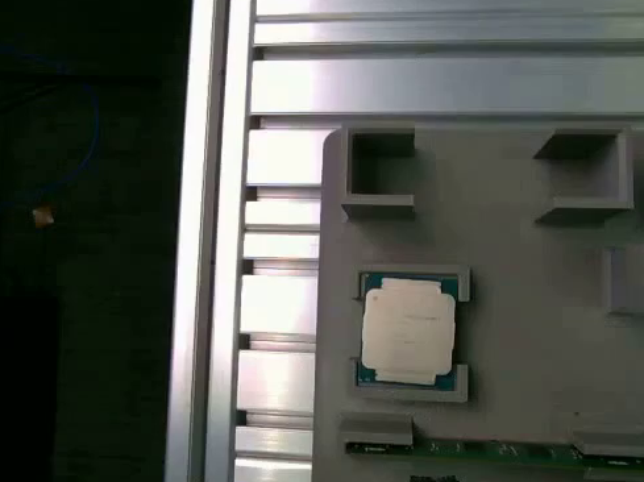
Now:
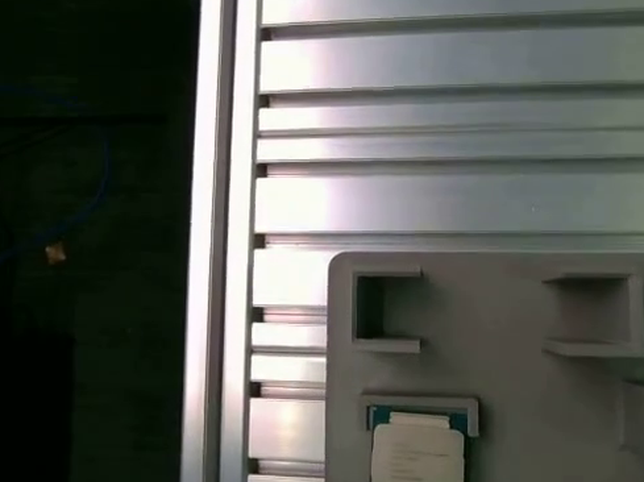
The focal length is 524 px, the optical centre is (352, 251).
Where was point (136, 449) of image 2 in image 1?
[122, 411]
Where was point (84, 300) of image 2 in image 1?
[72, 263]
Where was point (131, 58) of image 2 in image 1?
[124, 19]
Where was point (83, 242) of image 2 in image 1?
[72, 205]
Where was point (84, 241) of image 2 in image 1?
[73, 204]
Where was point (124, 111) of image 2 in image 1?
[116, 73]
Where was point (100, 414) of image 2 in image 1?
[87, 376]
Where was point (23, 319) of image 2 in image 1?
[9, 279]
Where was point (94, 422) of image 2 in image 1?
[80, 383]
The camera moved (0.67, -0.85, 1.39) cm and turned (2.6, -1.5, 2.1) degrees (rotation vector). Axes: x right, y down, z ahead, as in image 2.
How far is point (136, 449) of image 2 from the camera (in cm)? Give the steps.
In image 1: (122, 411)
Lens distortion: small
With the camera's turn undone = (122, 411) rotated by (-2.6, 1.5, -2.1) degrees = (141, 444)
Shift in x = 141 - 136 = 5 px, too small to triangulate
Estimated depth ≈ 118.4 cm
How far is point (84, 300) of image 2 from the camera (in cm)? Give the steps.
In image 1: (72, 263)
Lens distortion: small
With the camera's turn undone = (72, 263) rotated by (-2.6, 1.5, -2.1) degrees = (90, 296)
Shift in x = 90 - 84 = 6 px, too small to triangulate
Estimated depth ≈ 120.3 cm
